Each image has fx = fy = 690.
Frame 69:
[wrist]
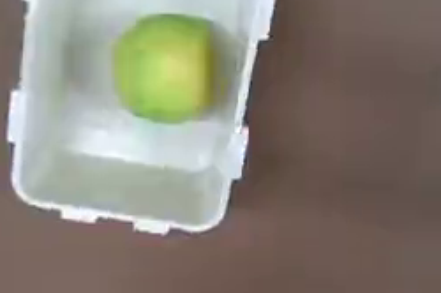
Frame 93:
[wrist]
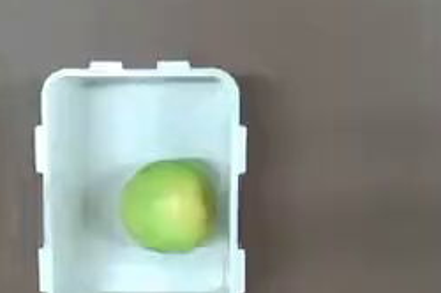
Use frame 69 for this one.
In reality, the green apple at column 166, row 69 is 7 cm wide.
